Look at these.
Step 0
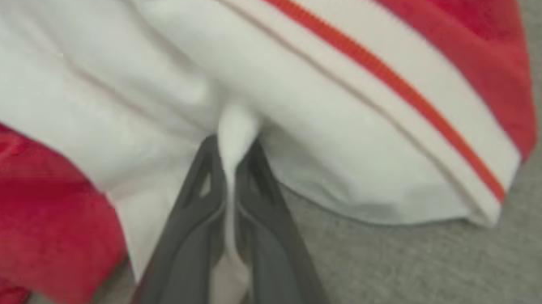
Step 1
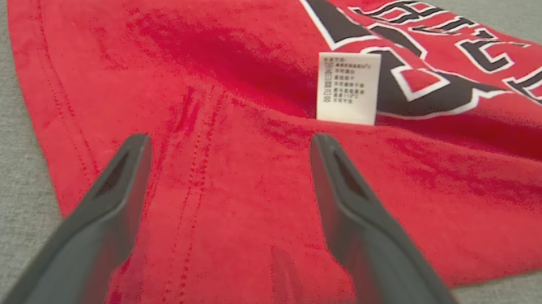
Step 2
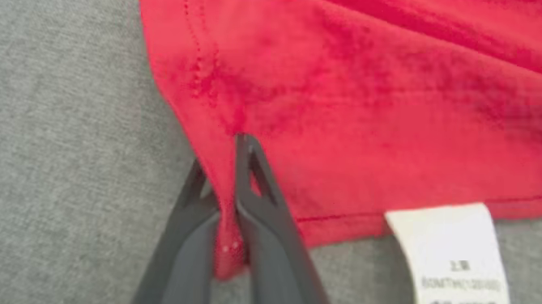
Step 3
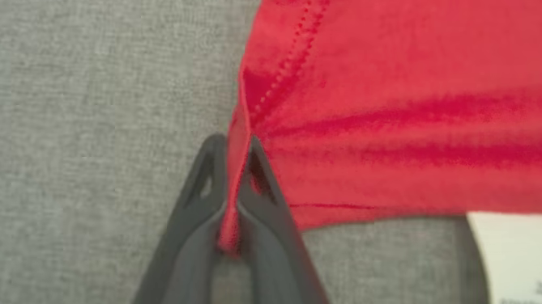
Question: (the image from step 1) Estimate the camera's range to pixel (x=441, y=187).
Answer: 17.6 cm.

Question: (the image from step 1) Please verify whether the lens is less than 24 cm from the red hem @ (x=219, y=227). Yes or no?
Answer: Yes.

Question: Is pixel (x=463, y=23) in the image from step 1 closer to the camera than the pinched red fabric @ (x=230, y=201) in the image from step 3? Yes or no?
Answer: No.

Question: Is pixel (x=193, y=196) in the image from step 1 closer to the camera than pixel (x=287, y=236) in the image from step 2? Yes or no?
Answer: No.

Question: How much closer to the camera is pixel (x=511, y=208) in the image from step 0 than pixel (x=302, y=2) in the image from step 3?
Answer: 2.8 cm.

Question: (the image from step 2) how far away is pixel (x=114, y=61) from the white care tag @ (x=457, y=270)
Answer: 11.0 cm.

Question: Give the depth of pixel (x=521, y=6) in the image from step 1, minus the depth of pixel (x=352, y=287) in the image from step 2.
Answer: 25.0 cm.

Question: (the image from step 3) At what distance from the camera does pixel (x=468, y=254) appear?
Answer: 9.9 cm.

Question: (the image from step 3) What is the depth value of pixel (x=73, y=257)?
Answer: 8.9 cm.

